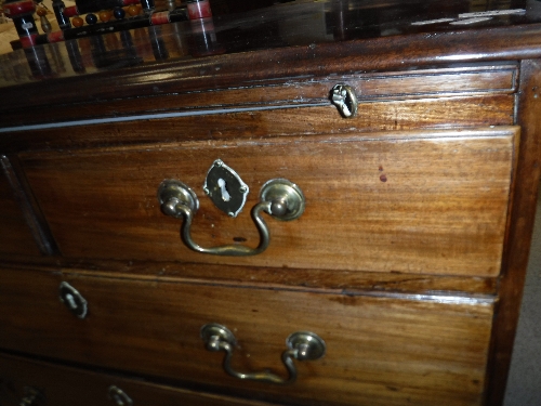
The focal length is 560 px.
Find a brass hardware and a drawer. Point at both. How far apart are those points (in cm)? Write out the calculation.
Brass hardware: at (269, 203), depth ≈ 43.6 cm
Drawer: at (332, 179), depth ≈ 43.2 cm
Gap across the image ≈ 5.2 cm
Depth gap = 43.6 - 43.2 = 0.4 cm
Straight-line distance = √(gap across the image² + depth gap²) = √(5.2² + 0.4²) = 5.2 cm
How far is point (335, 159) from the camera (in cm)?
42.5
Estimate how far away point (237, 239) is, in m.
0.48
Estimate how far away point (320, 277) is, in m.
0.48
